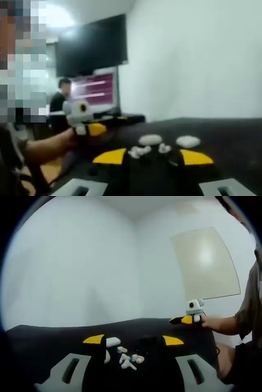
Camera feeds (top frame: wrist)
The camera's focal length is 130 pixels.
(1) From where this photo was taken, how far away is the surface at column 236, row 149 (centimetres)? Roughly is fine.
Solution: ~19 cm
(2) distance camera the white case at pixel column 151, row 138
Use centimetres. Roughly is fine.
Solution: ~35 cm
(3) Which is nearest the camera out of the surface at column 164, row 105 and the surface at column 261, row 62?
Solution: the surface at column 261, row 62
